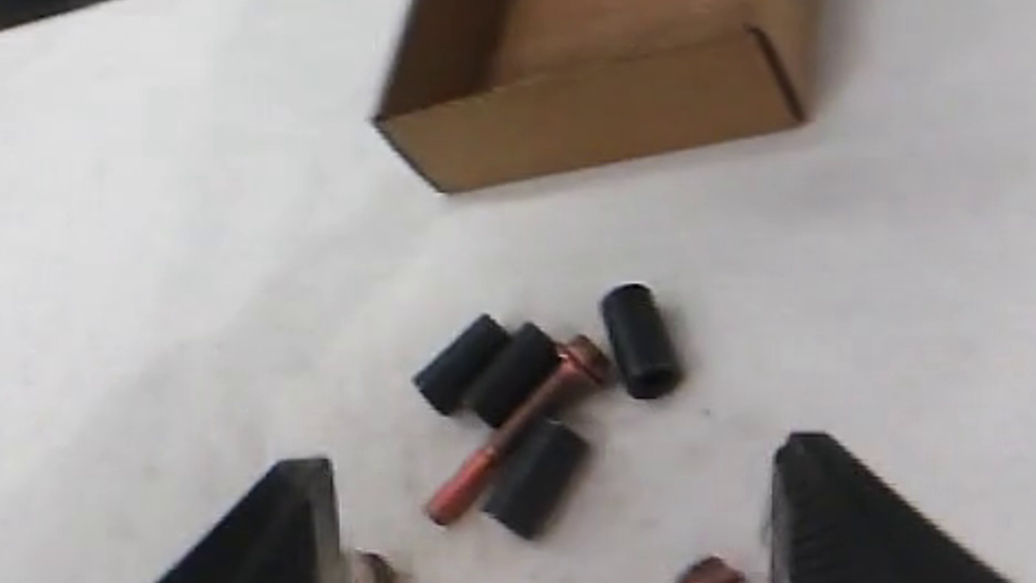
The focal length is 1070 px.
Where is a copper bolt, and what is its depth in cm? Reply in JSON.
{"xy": [584, 369], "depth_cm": 33.3}
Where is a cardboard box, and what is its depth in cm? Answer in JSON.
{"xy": [677, 52], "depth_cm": 33.8}
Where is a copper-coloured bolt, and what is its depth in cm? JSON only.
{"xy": [371, 575], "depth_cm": 33.1}
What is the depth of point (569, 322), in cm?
36.1
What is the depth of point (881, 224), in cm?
32.6
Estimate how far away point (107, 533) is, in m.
0.41
